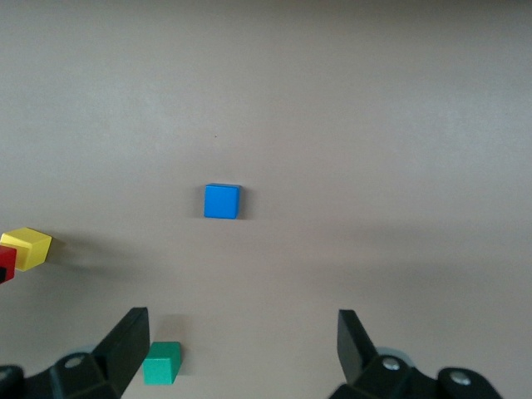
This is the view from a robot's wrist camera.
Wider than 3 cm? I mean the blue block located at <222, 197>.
Yep
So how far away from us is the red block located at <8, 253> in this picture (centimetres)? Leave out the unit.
46.5
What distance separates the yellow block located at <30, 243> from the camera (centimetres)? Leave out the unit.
50.3
